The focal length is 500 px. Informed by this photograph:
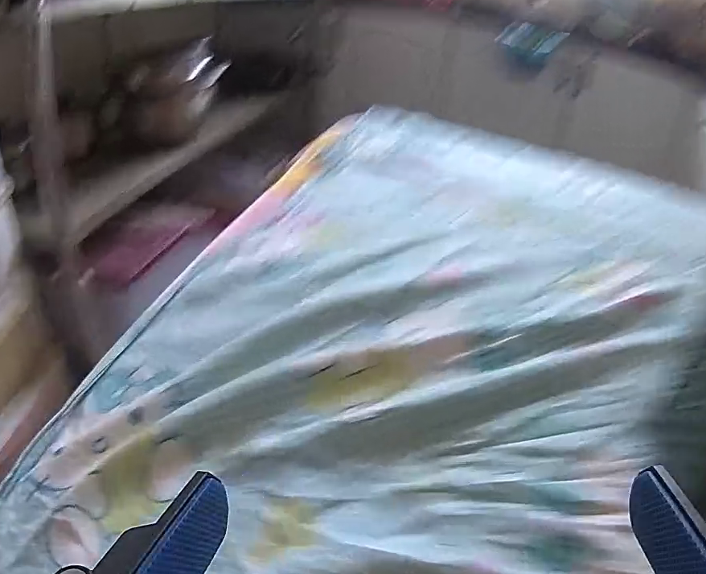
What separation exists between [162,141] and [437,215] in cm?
77.2

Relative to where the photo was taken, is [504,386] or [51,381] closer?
[504,386]

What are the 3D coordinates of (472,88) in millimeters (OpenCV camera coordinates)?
(373, -666, 1520)

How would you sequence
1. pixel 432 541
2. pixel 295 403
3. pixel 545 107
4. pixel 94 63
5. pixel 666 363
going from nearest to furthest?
pixel 432 541 < pixel 295 403 < pixel 666 363 < pixel 94 63 < pixel 545 107

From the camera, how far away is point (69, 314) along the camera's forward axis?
0.757 m

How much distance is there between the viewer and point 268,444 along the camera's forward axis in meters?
0.226

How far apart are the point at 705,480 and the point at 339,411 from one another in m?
0.183

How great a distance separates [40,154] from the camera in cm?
59.9

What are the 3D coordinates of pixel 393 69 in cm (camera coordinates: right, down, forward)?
(11.6, -73.2, 155.6)

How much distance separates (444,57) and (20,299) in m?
1.383

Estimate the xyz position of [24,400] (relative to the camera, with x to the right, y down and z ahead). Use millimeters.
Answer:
(-554, 165, 679)

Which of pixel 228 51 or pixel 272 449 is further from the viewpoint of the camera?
pixel 228 51

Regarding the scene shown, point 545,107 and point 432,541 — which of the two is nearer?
point 432,541

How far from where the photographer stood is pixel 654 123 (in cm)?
138.1

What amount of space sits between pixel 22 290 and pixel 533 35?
4.835ft

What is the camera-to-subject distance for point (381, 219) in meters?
0.421

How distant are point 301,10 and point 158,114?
0.806 metres

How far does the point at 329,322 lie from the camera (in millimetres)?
298

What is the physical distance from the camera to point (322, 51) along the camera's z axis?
5.050ft

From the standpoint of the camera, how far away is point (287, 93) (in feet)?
4.622

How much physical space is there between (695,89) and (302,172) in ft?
4.906

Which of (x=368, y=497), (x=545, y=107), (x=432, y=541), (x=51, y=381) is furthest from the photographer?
(x=545, y=107)

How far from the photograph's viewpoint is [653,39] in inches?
62.23
